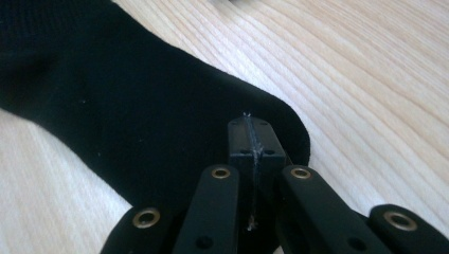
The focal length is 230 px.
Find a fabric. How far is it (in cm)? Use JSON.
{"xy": [138, 105], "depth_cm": 10.5}
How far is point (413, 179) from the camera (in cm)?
10.8
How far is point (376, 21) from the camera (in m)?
0.146
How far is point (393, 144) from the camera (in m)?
0.115
